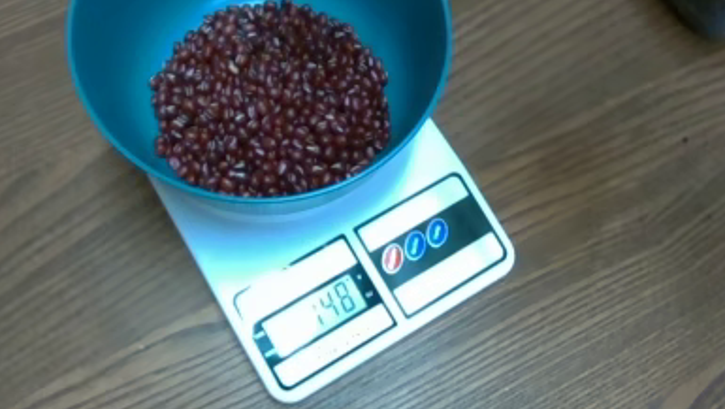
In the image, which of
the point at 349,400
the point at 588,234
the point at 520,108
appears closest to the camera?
the point at 349,400

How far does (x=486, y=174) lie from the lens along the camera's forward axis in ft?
1.210

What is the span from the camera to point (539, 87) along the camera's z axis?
39.3 cm

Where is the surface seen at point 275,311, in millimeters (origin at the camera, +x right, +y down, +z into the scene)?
(-45, 55, 311)

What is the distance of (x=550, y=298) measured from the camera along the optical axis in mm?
344

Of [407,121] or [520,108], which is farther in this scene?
[520,108]

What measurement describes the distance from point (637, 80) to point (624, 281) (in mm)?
136

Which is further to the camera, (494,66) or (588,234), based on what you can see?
(494,66)

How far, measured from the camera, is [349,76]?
12.78 inches

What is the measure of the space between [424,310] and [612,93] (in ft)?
0.632

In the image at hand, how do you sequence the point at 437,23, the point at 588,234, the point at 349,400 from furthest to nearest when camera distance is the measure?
the point at 588,234 > the point at 349,400 > the point at 437,23

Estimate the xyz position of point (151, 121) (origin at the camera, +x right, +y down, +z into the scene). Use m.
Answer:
(-0.107, -0.042, 0.311)

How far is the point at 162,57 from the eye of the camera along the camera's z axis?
0.328m

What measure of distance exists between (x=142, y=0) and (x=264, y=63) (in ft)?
0.220

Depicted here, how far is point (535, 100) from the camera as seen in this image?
38.9 cm

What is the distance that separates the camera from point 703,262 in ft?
1.180

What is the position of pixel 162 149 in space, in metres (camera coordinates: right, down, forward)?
(-0.099, -0.027, 0.303)

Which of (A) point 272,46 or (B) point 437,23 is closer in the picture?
(B) point 437,23

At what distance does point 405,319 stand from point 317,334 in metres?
0.047

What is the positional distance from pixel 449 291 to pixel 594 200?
0.112 meters

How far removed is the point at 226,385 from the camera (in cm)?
31.3

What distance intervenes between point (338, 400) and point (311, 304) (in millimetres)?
53

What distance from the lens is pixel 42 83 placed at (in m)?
0.366
